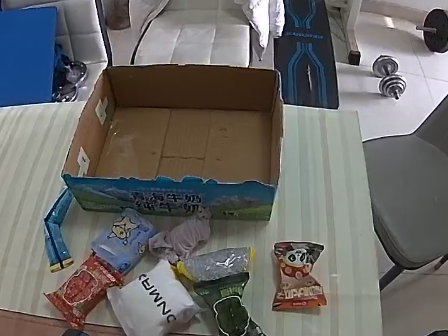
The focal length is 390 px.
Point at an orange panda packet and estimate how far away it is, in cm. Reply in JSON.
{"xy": [298, 276], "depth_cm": 56.5}
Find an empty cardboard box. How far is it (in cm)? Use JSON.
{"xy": [185, 134], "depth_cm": 70.0}
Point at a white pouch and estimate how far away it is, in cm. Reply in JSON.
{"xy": [152, 302], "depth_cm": 50.6}
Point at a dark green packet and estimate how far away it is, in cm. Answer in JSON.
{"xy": [234, 317], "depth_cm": 52.1}
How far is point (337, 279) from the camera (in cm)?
59.7
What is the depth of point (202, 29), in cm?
133.0
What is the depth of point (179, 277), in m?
0.57
